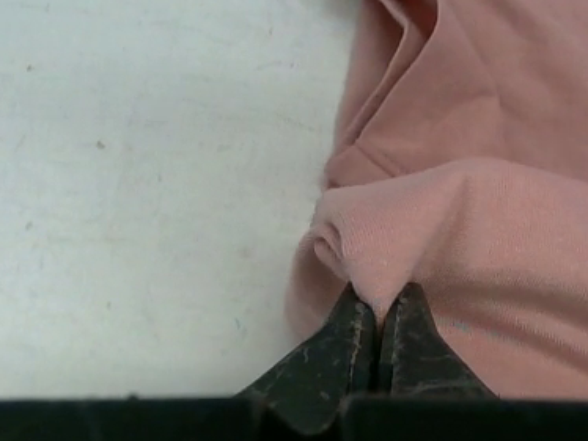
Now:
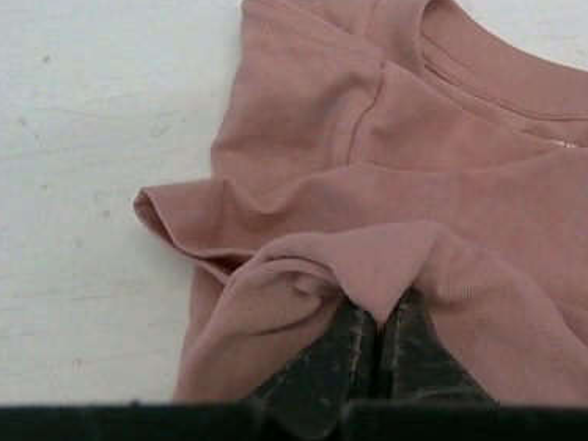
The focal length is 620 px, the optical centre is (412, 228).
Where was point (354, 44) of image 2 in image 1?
out of view
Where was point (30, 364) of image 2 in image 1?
out of view
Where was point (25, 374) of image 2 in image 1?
out of view
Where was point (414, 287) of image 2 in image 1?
moved
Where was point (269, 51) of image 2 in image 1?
out of view
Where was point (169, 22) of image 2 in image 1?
out of view
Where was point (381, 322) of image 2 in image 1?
on the gripper
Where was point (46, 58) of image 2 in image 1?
out of view
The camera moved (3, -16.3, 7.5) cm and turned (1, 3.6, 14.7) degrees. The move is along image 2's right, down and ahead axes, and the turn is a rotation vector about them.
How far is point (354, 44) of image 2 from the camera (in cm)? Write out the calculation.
Same point in image 1: out of view, so can't triangulate
Depth ~ 23.1 cm
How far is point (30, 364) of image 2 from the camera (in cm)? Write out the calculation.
Same point in image 1: out of view, so can't triangulate
Depth ~ 21.1 cm
